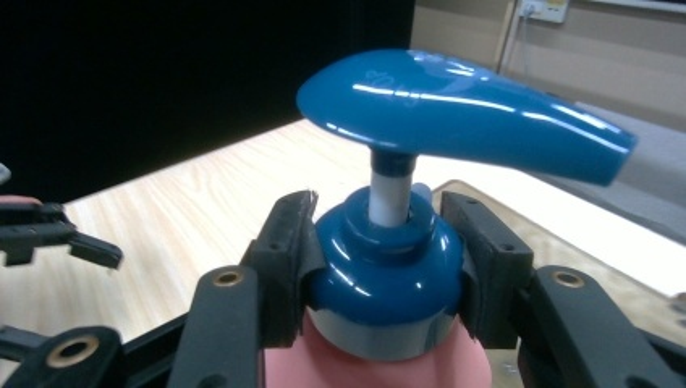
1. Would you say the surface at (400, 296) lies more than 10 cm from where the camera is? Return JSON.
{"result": false}
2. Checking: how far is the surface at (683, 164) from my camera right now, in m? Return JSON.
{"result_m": 1.615}
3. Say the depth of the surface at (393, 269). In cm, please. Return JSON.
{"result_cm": 6.5}
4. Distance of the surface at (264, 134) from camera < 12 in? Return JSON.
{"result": false}
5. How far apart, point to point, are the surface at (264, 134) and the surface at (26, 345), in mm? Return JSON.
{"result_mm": 401}
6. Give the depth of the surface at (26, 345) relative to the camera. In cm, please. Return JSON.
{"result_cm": 22.6}
